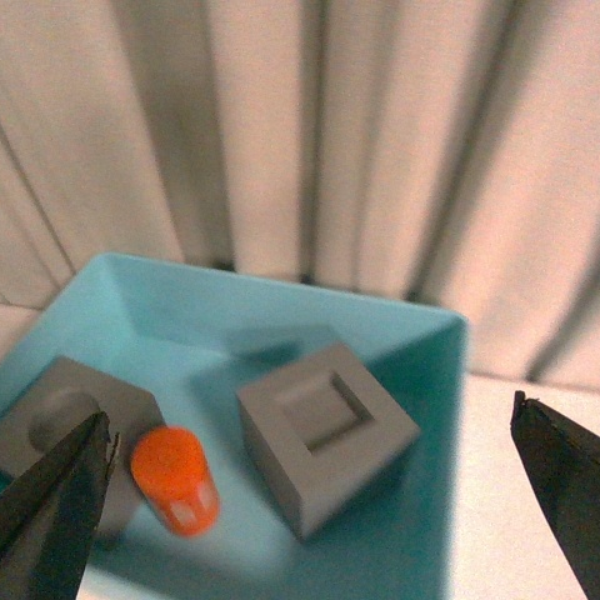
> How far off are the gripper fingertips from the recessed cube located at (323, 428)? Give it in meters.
0.228 metres
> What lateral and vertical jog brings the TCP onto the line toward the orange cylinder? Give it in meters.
left 0.056 metres and down 0.166 metres
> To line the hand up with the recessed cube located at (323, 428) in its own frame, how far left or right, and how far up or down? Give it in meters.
right 0.038 metres and down 0.157 metres
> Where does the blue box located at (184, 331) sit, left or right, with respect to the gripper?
left
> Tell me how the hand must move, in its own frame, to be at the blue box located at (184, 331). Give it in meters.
left 0.071 metres, down 0.185 metres and forward 0.316 metres
